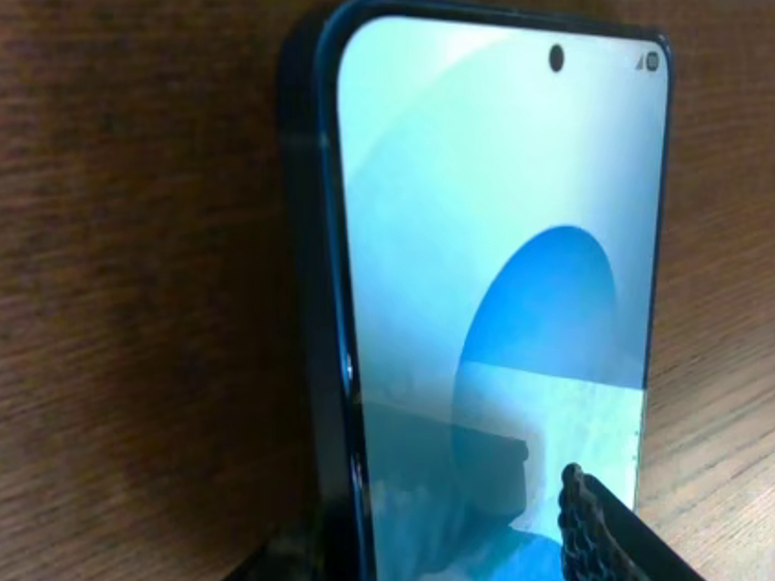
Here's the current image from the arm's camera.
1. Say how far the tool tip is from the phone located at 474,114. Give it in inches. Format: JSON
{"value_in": 2.4}
